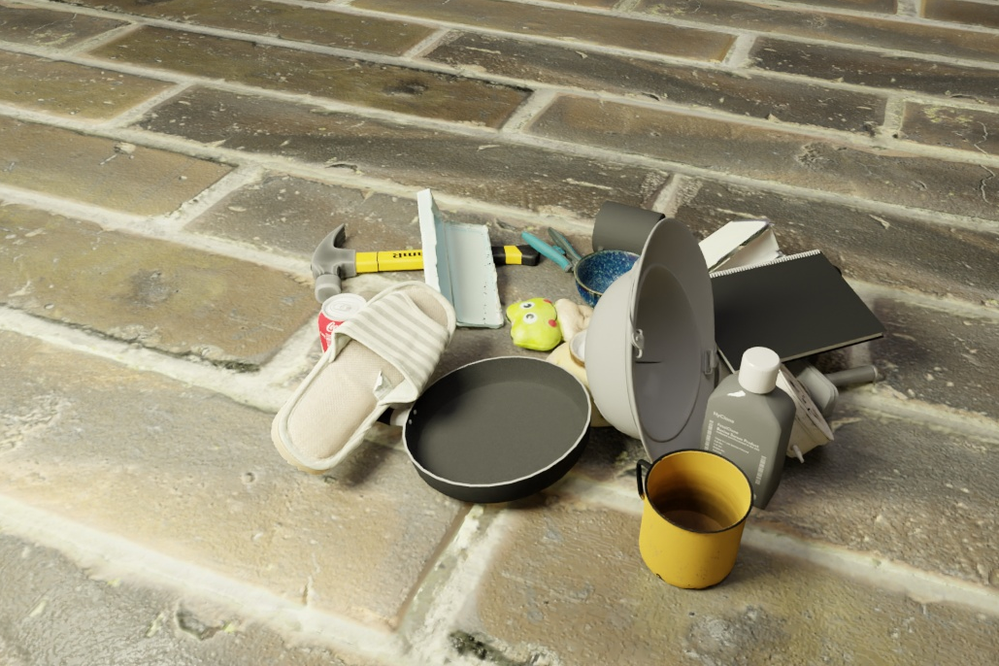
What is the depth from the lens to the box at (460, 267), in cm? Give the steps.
Edge pixels: (420, 191), (502, 326)
Physical size across the line of sight ≈ 21.2 cm
Size in pixels = √((502 − 420)² + (326 − 191)²) = 158 px
Focal length ≈ 890 px
Distance = focal length × physical size ÷ size in pixels = 890 × 21.2 ÷ 158 = 119.4 cm
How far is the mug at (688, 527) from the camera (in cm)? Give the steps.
Edge pixels: (693, 449), (693, 589)
Physical size across the line of sight ≈ 13.6 cm
Size in pixels = 589 − 449 = 140 px
Distance = focal length × physical size ÷ size in pixels = 890 × 13.6 ÷ 140 = 86.5 cm
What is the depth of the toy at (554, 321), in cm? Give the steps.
Edge pixels: (505, 313), (592, 313)
Physical size across the line of sight ≈ 11.1 cm
Size in pixels = 592 − 505 = 87 px
Distance = focal length × physical size ÷ size in pixels = 890 × 11.1 ÷ 87 = 113.6 cm
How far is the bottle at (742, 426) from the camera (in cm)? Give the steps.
Edge pixels: (758, 346), (764, 508)
Physical size across the line of sight ≈ 16.4 cm
Size in pixels = √((764 − 758)² + (508 − 346)²) = 162 px
Distance = focal length × physical size ÷ size in pixels = 890 × 16.4 ÷ 162 = 90.1 cm
